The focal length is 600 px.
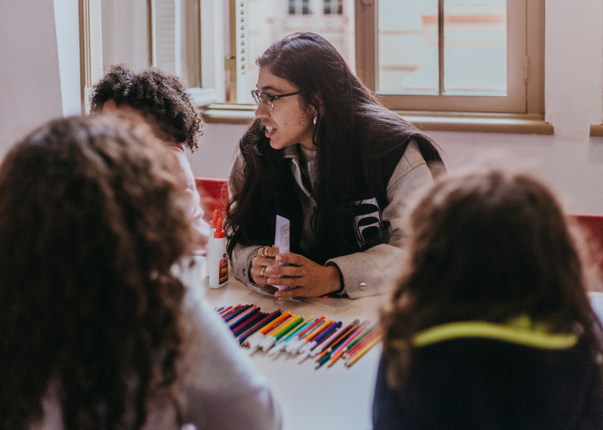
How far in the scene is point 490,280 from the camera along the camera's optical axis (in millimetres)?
606

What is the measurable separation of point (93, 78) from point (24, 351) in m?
2.20

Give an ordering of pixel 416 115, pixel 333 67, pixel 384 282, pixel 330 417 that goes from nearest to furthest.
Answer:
pixel 330 417
pixel 384 282
pixel 333 67
pixel 416 115

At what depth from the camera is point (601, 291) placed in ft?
5.01

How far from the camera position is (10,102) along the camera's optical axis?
2.65 m

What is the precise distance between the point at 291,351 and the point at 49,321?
0.51 metres

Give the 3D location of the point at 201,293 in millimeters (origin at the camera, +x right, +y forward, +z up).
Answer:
(-126, 754, -99)

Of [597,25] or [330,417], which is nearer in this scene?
[330,417]

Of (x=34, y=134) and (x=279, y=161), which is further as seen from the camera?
(x=279, y=161)

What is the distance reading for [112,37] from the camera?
286 cm

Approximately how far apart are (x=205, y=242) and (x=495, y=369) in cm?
115

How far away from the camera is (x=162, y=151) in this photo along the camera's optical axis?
2.47 feet

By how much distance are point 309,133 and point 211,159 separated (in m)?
1.47

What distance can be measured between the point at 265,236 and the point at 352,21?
1638 millimetres

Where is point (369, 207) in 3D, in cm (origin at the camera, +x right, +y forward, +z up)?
(18, 163, 2)

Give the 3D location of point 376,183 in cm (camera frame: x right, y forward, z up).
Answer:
(20, 164, 9)

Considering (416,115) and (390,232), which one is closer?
(390,232)

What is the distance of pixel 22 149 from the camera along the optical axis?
2.16 feet

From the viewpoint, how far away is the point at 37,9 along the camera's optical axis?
2.49m

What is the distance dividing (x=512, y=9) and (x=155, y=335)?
2.46m

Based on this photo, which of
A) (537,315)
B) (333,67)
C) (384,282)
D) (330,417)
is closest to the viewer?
(537,315)

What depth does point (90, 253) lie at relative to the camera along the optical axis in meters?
0.63

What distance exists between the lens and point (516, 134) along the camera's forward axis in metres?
2.62
